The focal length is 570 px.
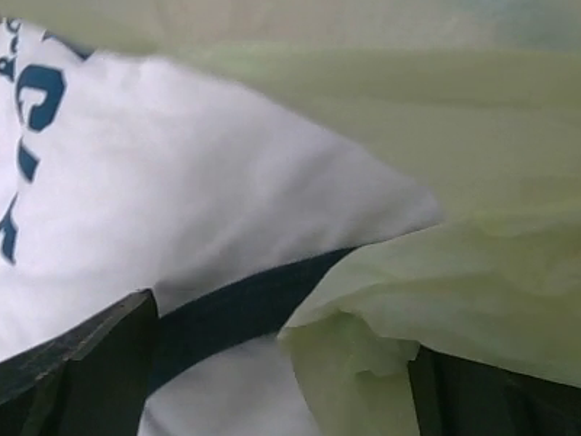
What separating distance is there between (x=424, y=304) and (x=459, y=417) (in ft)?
0.079

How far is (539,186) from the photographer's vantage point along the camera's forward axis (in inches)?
4.39

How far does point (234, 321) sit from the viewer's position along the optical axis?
140 millimetres

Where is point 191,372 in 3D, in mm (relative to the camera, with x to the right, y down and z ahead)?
(-26, 41, 148)

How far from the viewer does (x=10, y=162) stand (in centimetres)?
18.1

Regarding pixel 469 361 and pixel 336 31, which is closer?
pixel 469 361

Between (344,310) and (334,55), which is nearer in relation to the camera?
(344,310)

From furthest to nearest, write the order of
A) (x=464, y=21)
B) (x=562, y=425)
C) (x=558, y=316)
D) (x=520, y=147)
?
1. (x=464, y=21)
2. (x=520, y=147)
3. (x=558, y=316)
4. (x=562, y=425)

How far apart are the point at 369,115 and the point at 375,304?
4.9 centimetres

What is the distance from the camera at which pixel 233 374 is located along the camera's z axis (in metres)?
0.146

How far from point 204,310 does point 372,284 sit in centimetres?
4.9

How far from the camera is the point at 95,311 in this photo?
0.158 m

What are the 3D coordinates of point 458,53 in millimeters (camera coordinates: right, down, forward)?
(39, -38, 133)

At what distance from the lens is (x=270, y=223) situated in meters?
0.144

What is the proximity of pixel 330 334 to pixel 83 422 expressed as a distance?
0.055 m

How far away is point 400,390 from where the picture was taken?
0.422ft

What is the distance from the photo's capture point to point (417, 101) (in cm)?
13.3
